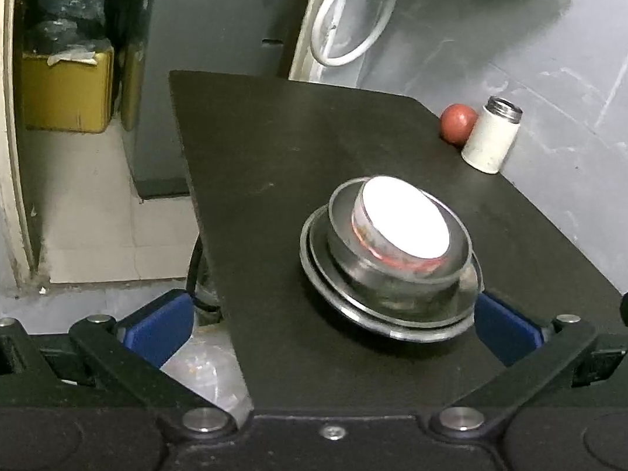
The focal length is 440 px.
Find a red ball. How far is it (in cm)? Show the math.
Position in the image: (458, 123)
Opposite edges: (446, 142), (465, 105)
Size in the image = √((465 - 446)² + (142 - 105)²) = 42 px
Physical size ≈ 6.9 cm
Depth = focal length × physical size / size in the image = 440 × 6.9 / 42 = 72.3 cm
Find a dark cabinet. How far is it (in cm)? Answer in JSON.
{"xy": [212, 31], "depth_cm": 121.0}
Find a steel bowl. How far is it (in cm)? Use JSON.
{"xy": [376, 283], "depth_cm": 31.3}
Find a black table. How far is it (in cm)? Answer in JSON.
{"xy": [271, 131], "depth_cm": 56.0}
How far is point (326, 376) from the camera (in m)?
0.281
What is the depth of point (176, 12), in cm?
112.5
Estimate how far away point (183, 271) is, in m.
1.268
